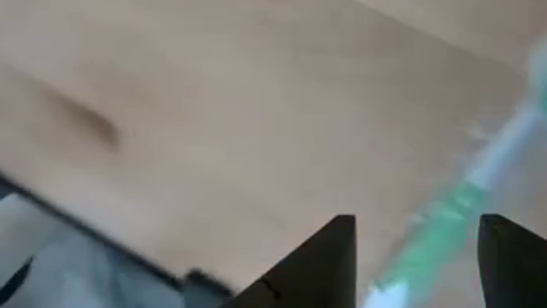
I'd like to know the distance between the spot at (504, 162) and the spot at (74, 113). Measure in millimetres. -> approximately 196 millimetres
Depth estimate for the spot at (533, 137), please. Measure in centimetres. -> approximately 12.6 centimetres
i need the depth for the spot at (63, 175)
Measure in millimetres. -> approximately 308 millimetres
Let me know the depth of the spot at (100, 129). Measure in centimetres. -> approximately 25.3 centimetres
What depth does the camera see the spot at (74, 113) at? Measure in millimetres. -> approximately 256 millimetres
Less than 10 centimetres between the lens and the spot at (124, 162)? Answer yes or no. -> no
